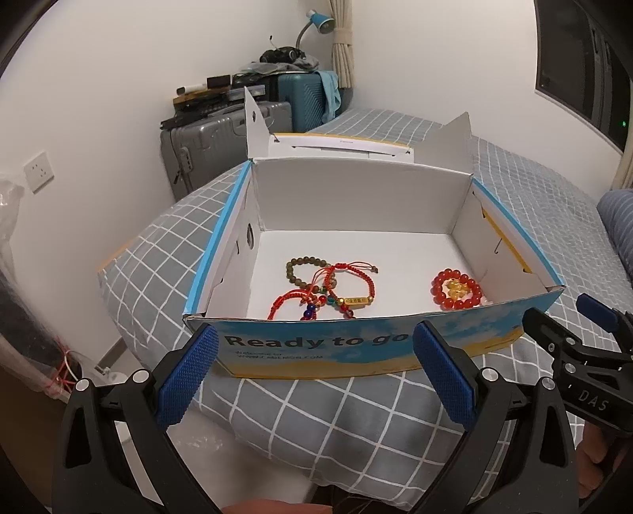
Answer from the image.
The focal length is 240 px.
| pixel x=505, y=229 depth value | 24cm |
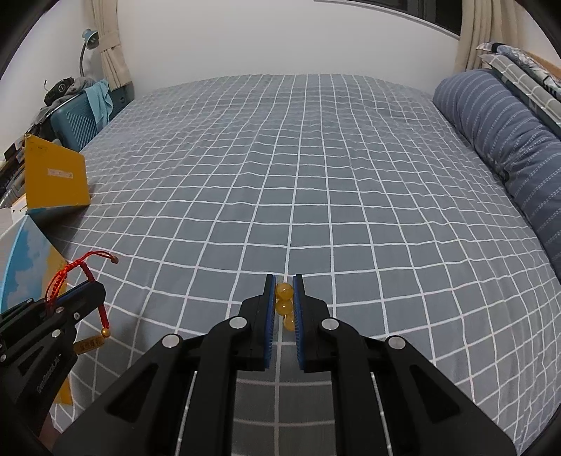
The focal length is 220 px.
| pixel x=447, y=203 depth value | 30cm |
